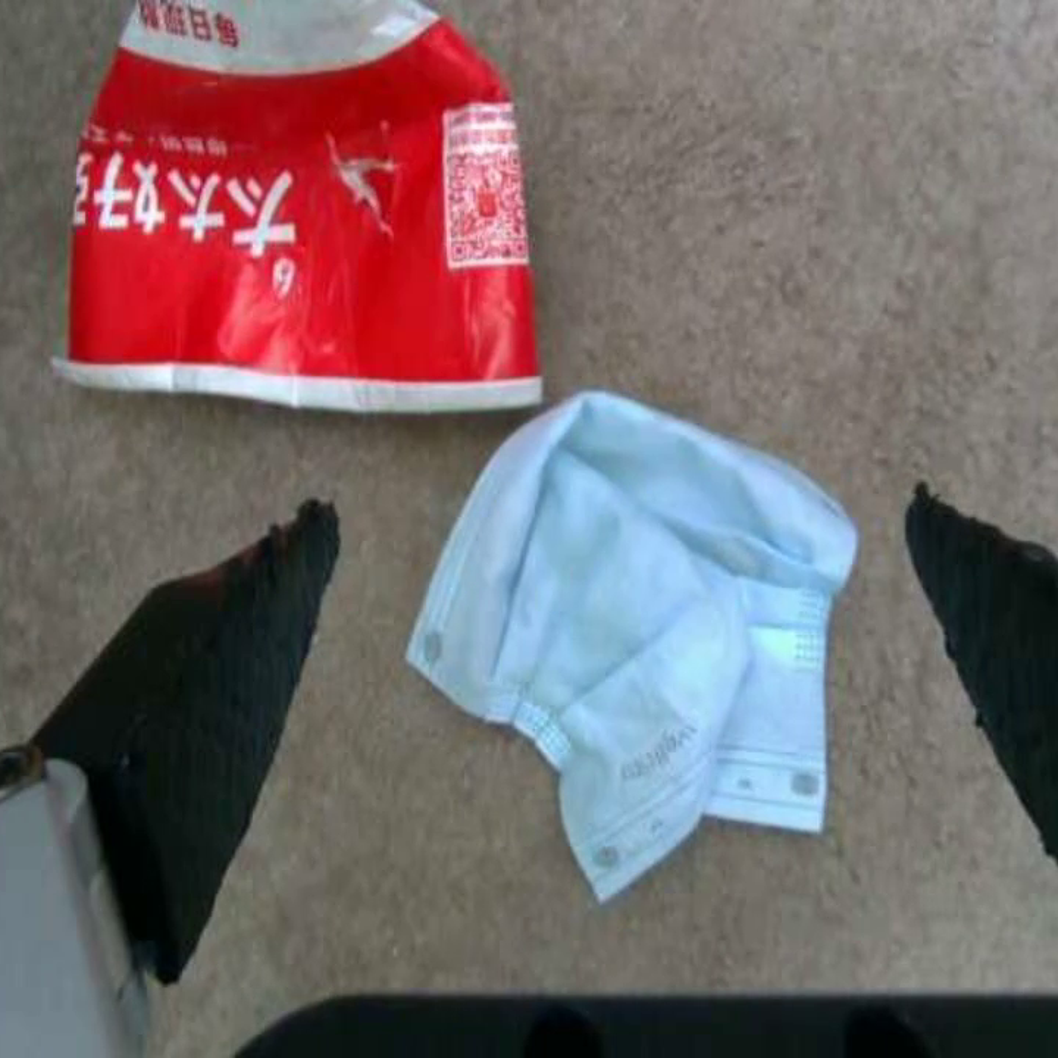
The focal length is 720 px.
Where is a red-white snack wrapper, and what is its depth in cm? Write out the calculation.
Pixel: (300, 243)
Edges: (74, 206), (525, 206)
Size in the image = 525 − 74 = 451 px
Actual size ≈ 15.0 cm
Distance = focal length × actual size ÷ size in the image = 720 × 15.0 ÷ 451 = 23.9 cm
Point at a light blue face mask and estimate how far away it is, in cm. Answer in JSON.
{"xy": [644, 625], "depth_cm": 20.2}
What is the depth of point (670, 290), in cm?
24.9
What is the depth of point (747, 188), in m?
0.254
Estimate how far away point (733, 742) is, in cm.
21.3
